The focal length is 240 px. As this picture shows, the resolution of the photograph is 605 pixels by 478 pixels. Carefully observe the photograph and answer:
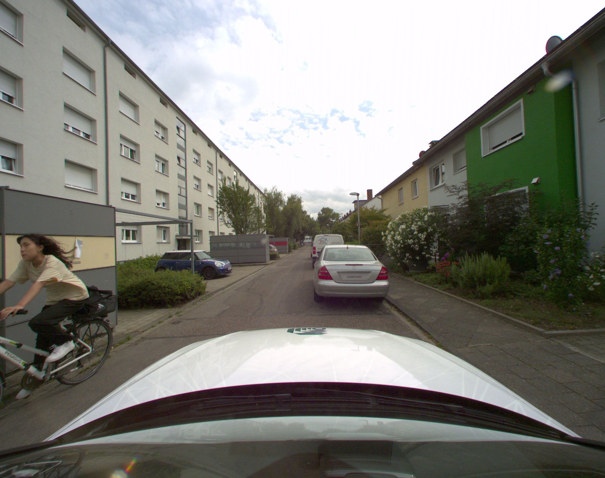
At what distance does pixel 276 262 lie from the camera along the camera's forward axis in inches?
778

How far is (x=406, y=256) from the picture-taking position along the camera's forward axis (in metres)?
8.97

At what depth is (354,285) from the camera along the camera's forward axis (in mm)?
5173

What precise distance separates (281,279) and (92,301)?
285 inches

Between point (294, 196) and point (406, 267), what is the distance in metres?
57.9

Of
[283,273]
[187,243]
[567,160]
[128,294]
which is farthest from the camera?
[187,243]

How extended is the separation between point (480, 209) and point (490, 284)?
2812 mm

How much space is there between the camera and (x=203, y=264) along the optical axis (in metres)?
11.5

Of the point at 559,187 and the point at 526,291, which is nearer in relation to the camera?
the point at 526,291

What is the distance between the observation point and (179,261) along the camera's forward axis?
1165 cm

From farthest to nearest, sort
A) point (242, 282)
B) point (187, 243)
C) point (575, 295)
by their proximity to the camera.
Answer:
1. point (187, 243)
2. point (242, 282)
3. point (575, 295)

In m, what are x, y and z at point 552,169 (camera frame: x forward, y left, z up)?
(6.43, -6.74, 1.86)

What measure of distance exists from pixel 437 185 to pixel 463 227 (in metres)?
7.04

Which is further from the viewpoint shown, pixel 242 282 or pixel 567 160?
pixel 242 282

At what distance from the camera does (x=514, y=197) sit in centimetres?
698

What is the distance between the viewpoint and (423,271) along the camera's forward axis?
29.7 ft

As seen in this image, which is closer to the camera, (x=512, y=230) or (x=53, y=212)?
(x=53, y=212)

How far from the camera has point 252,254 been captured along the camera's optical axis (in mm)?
19162

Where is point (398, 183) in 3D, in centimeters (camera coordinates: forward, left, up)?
(1894, -760, 439)

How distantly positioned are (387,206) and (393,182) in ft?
12.1

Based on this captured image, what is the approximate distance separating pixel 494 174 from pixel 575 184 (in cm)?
245

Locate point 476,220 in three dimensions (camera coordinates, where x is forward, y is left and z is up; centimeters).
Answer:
(698, -510, 54)

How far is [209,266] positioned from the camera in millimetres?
11785
